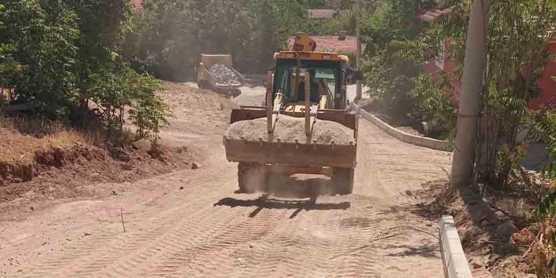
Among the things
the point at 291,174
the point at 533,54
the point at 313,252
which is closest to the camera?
the point at 313,252

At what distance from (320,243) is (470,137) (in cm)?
347

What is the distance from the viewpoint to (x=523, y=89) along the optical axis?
1039 cm

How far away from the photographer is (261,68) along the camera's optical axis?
5533cm

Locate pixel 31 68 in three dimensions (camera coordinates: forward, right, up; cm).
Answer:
(1581, -586, 168)

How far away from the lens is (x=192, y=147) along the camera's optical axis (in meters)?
20.4

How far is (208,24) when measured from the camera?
5414 cm

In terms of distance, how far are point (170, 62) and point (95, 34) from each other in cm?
3386

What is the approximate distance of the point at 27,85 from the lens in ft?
51.9

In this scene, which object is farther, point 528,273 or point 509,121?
point 509,121

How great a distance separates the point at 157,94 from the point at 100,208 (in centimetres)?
2055

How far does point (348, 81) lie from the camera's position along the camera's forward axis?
51.9 feet

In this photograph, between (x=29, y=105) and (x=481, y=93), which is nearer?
(x=481, y=93)

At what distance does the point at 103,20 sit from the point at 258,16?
36.0 metres

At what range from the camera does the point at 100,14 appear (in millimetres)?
19349

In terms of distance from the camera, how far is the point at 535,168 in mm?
15998

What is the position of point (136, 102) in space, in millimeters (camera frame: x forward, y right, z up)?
(18096, -3851, 1003)

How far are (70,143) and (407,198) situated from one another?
7681mm

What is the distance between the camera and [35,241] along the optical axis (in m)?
9.25

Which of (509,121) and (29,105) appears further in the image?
(29,105)

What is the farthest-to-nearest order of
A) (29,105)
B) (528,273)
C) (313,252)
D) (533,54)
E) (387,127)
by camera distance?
(387,127)
(29,105)
(533,54)
(313,252)
(528,273)

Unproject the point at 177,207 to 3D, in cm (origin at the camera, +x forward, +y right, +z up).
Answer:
(1133, -172, -117)

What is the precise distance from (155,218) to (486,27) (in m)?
5.95
